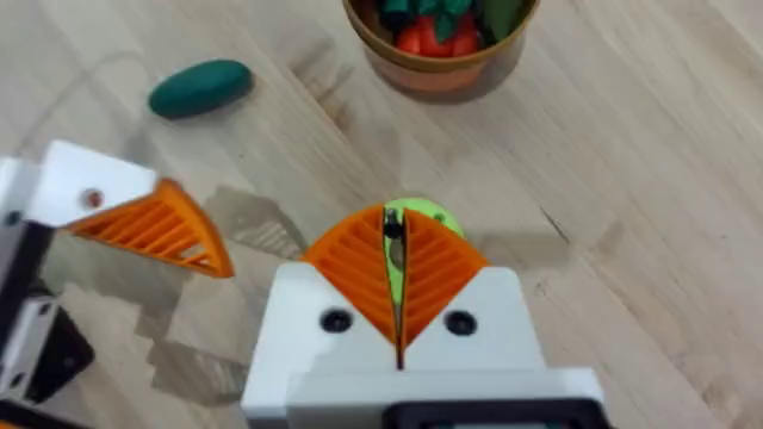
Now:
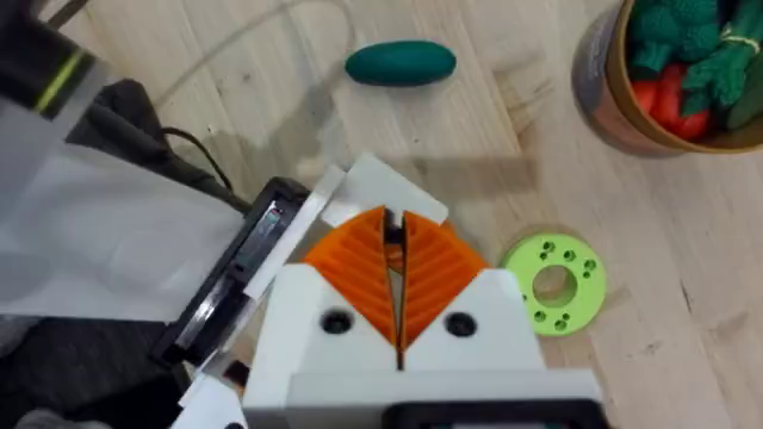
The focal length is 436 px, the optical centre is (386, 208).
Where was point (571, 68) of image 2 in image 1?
[362, 47]
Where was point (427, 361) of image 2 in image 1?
on the gripper
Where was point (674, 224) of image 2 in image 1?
[513, 156]
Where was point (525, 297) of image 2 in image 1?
hidden
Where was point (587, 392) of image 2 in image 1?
on the gripper
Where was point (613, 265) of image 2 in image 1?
[469, 213]
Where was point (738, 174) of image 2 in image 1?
[554, 91]
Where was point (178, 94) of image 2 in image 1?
hidden
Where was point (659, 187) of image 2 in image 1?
[485, 126]
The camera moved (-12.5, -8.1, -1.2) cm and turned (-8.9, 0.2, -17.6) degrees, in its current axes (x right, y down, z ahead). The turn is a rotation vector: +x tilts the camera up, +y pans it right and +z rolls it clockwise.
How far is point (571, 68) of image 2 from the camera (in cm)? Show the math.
Match in image 1: (362, 47)
Lens distortion: small
With the camera's turn undone = (362, 47) rotated by (8.9, -0.2, 17.6) degrees = (423, -34)
Disparity in x = 423 - 571 = -148 px
Pixels from centre = 423 - 386 = 37 px
Depth = (focal length * move right - pixels from centre * move ahead) / disparity = (436 * (-12.5) - 37 * (-1.2)) / (-148) = (-5450 - (-44.4)) / (-148) = -5405.6 / (-148) = 36.5 cm
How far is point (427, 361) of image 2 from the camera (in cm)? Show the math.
Match in image 1: it moves with the camera, so can't triangulate
Depth ~ 10.8 cm
